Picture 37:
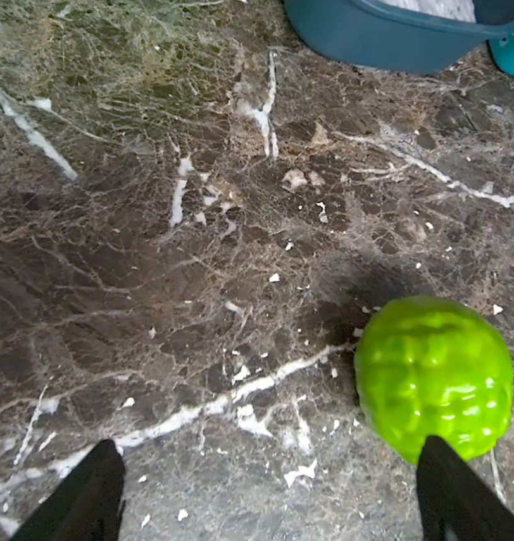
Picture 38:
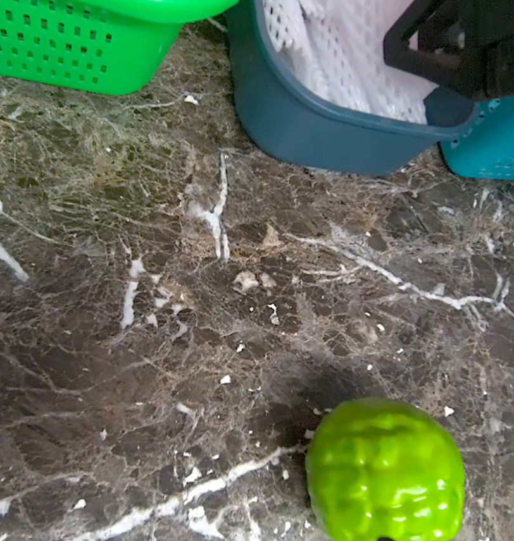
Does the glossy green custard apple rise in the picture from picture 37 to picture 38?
no
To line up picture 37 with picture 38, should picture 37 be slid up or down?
down
